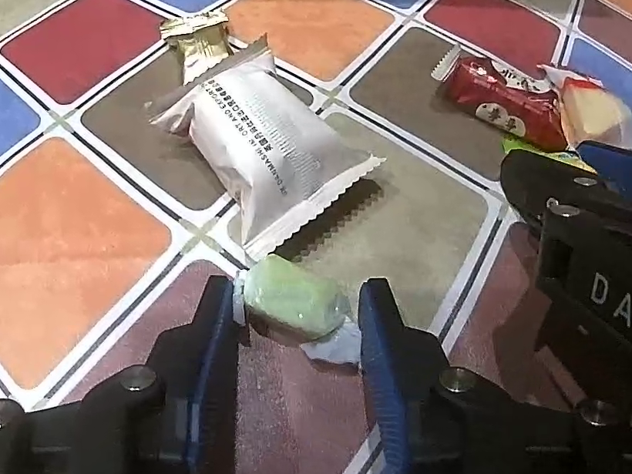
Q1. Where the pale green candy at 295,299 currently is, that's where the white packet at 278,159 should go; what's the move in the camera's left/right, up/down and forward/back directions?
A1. Right 0.5 cm, down 3.6 cm, back 1.4 cm.

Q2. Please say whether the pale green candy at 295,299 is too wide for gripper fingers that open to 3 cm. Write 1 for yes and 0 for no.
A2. 0

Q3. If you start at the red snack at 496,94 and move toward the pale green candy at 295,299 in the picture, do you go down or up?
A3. Down.

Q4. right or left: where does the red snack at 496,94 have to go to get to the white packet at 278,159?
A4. Left.

